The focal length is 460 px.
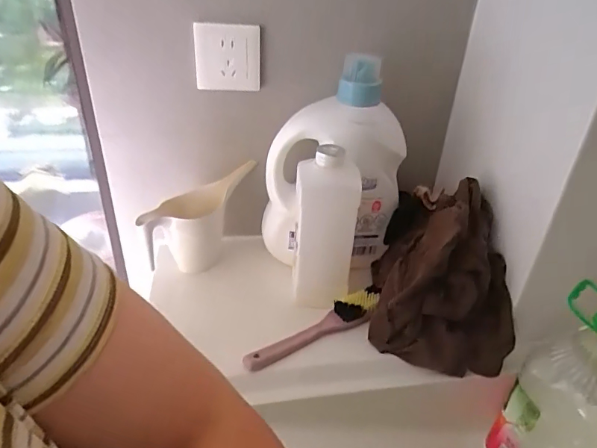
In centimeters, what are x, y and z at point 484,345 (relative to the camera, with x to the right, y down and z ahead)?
(23.7, 15.4, 56.8)

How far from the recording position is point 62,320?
237 millimetres

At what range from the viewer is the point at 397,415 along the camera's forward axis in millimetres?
578

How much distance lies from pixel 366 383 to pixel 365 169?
277 millimetres

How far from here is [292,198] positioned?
65.6 cm

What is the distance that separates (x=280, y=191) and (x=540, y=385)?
0.41 m

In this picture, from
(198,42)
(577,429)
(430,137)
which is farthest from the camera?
(430,137)

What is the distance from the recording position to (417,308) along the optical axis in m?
0.57

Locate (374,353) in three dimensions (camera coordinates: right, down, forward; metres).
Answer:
(0.099, 0.169, 0.589)

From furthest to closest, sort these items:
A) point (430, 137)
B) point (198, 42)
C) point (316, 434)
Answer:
point (430, 137), point (198, 42), point (316, 434)

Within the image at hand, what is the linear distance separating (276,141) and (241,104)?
7.2 centimetres

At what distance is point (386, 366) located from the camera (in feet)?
1.90

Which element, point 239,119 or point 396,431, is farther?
point 239,119

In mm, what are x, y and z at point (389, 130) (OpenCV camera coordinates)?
(120, -124, 597)

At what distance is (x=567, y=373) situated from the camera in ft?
1.54

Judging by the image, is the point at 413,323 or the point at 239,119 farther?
the point at 239,119

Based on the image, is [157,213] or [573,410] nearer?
[573,410]

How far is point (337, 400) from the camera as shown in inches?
21.88

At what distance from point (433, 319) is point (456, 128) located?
336 millimetres

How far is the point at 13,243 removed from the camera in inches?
8.84

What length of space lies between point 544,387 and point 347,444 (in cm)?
23.6

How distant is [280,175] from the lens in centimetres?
67.3

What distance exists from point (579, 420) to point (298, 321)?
37.1cm
